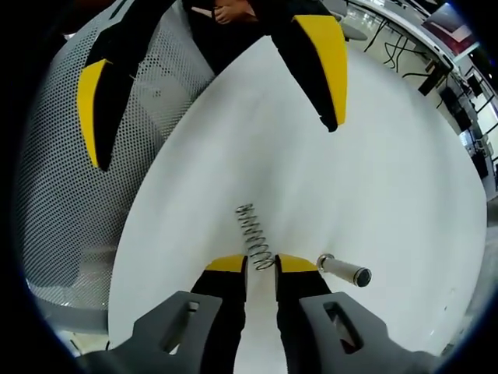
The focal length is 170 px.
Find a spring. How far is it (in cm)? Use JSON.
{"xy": [254, 231], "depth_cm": 13.1}
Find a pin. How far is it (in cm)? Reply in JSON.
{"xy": [343, 272], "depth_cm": 8.2}
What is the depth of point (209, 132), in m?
0.157
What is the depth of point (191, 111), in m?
0.166
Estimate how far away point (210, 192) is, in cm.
14.0
